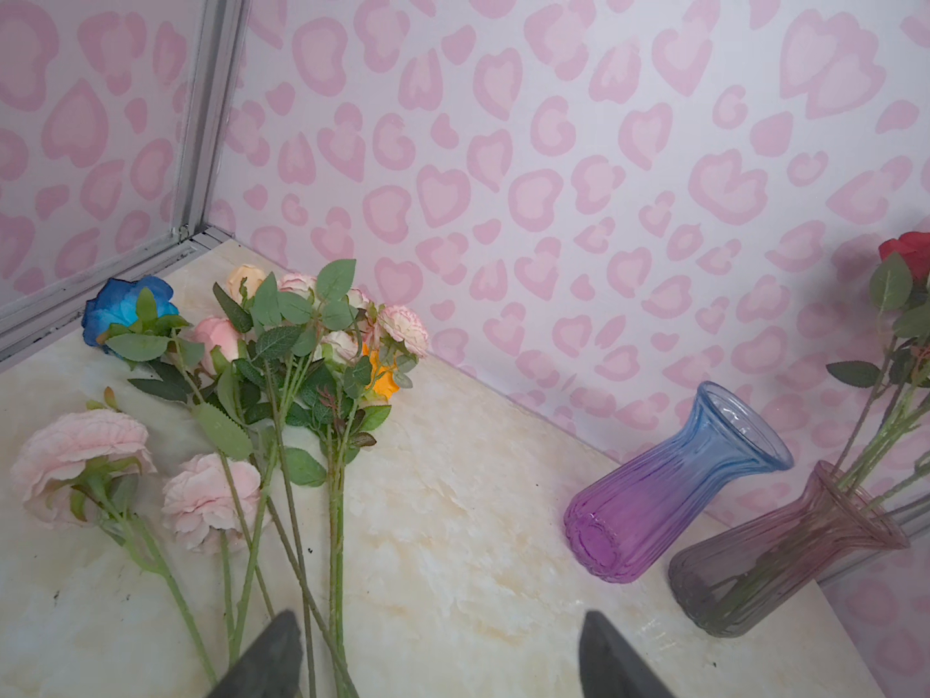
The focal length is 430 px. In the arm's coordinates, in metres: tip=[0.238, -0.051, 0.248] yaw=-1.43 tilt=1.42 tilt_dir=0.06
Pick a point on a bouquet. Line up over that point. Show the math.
Bouquet: at (307, 357)
Where the gripper would land: below the picture
Error right in the picture ~ -0.039 m
Error up in the picture ~ 0.332 m
Picture right, in the arm's axes = (cos(yaw), sin(yaw)) = (cos(-1.43), sin(-1.43)) = (0.140, -0.990)
Picture up, in the arm's axes = (-sin(yaw), cos(yaw)) = (0.990, 0.140)
Move = error right * picture right + error up * picture up = -0.039 * (0.140, -0.990) + 0.332 * (0.990, 0.140) = (0.323, 0.085) m
Goal = tip + move = (0.238, -0.051) + (0.323, 0.085) = (0.561, 0.034) m
Length of the move = sqrt(0.323**2 + 0.085**2) = 0.334 m
Lined up before the move (within 0.02 m)? 0.334 >= 0.02, so no
